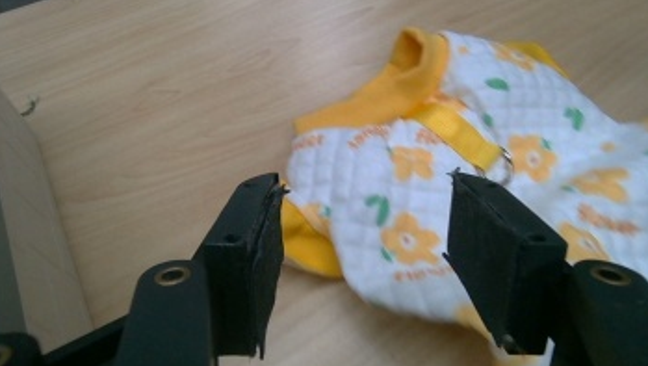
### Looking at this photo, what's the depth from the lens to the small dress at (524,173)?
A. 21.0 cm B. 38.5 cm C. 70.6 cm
A

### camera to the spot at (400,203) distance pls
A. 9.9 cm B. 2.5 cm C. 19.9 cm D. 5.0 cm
C

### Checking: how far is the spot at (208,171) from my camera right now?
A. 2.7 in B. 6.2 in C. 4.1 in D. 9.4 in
D

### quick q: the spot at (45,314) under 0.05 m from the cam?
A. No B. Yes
A

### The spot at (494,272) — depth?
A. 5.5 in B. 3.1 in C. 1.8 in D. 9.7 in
B

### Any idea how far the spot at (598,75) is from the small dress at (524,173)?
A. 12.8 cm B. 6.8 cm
A

